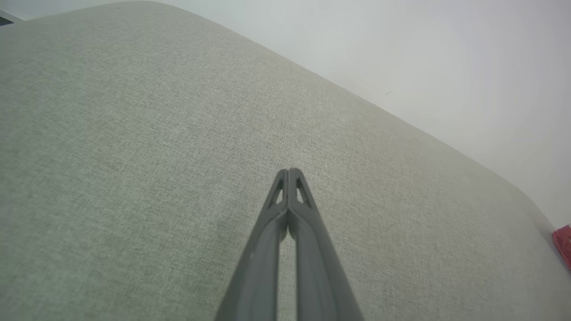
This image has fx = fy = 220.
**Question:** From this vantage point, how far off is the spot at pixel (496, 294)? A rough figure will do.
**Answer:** Somewhere near 22 centimetres.

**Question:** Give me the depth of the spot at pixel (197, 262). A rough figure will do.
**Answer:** It's roughly 14 centimetres from the lens.

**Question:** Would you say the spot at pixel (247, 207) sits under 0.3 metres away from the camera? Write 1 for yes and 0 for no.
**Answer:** 1

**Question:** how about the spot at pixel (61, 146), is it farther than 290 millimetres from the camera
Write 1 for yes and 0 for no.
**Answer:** 0

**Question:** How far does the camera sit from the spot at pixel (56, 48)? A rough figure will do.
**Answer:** The spot at pixel (56, 48) sits about 19 centimetres away.

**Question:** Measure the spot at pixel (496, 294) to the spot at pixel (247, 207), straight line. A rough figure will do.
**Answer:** Somewhere around 29 centimetres.

